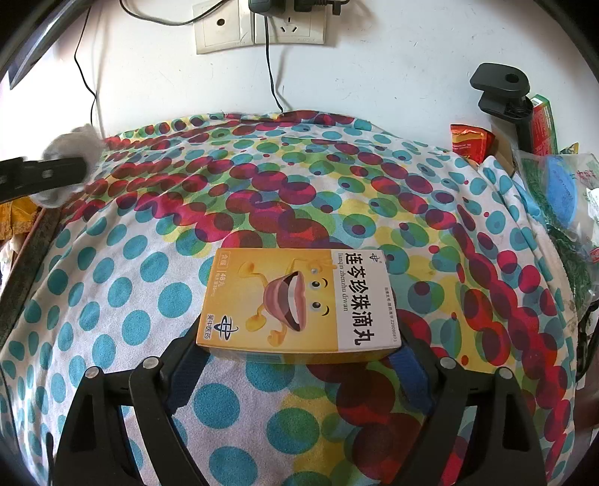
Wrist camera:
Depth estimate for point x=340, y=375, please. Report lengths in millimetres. 102 mm.
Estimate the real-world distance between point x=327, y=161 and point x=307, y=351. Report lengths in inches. 7.3 in.
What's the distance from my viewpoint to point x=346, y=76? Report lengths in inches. 8.7 in.
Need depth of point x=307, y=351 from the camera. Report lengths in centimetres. 8.2 cm.
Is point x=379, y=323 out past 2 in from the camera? Yes.
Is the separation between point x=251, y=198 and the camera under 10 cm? No.
